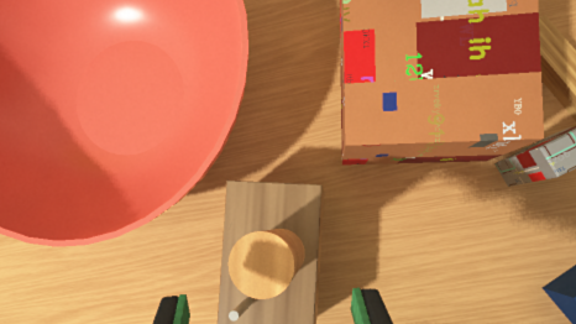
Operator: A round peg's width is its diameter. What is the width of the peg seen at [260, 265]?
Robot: roughly 2.3 cm
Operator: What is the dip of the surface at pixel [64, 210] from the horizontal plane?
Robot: roughly 58 degrees
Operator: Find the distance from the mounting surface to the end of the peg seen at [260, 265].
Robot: roughly 5.3 cm
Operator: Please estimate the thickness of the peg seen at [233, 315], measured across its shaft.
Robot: roughly 0.4 cm
